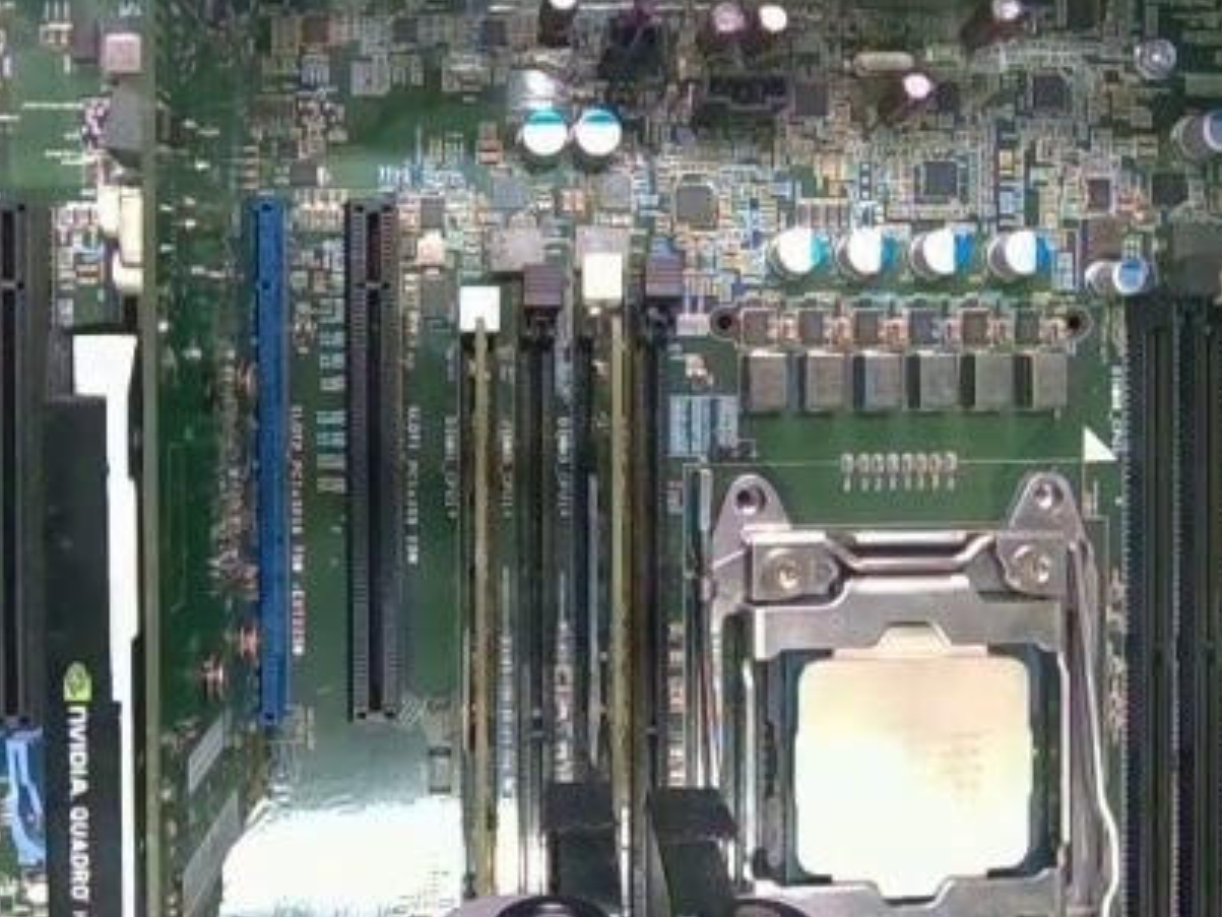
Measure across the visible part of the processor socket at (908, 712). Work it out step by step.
Real span ~ 7.2 cm
Edges: (711, 718), (1101, 707)
Apparent span = sqrt((1101 - 711)**2 + (718 - 707)**2) = 390 px
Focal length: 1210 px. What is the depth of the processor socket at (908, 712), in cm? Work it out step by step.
Depth = focal length * real span / apparent span = 1210 * 7.2 / 390 = 22.3 cm
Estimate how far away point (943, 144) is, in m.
0.223
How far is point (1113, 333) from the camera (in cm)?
22.5
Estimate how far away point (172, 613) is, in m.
0.150
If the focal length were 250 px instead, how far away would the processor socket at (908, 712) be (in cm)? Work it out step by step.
Depth = focal length * real span / apparent span = 250 * 7.2 / 390 = 4.6 cm
